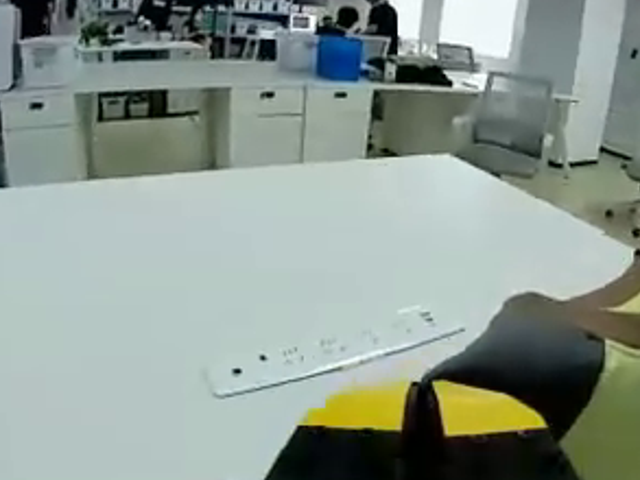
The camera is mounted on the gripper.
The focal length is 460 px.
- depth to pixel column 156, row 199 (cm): 77.8
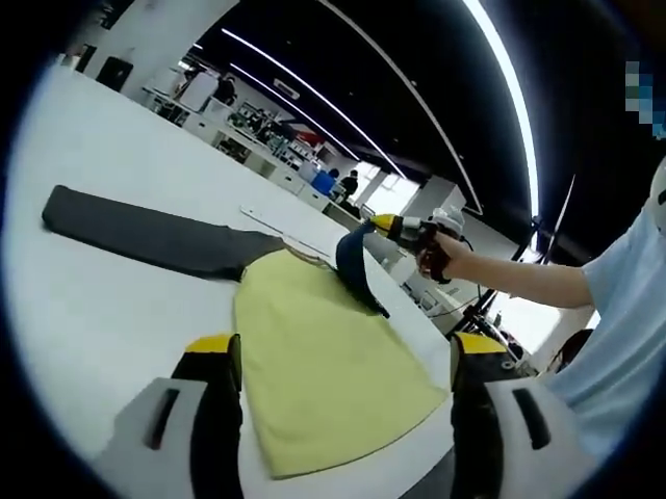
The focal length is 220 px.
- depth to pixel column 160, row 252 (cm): 18.6
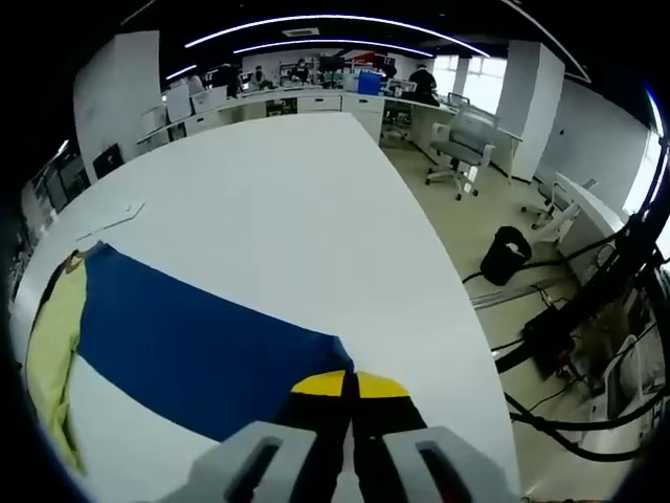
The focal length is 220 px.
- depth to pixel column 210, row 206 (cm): 23.6
